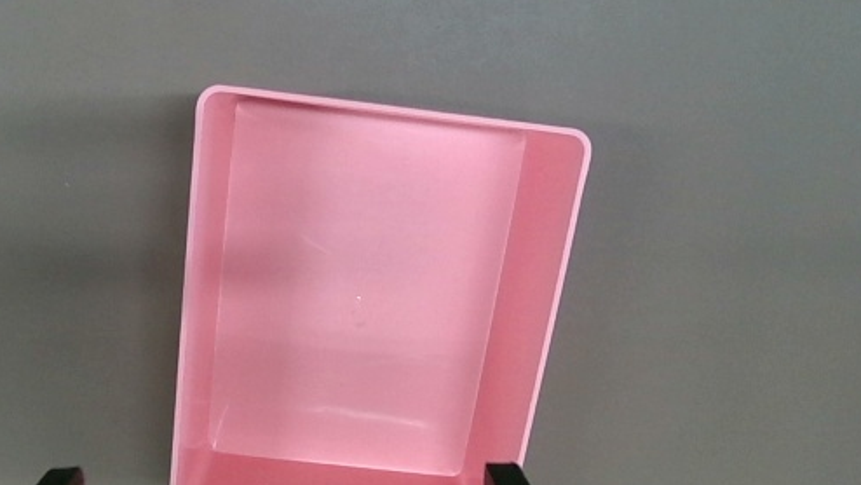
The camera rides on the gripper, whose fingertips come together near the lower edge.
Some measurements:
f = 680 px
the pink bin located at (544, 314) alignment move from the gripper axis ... right: 15.4 cm; down: 2.8 cm
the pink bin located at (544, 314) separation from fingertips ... 31.5 cm
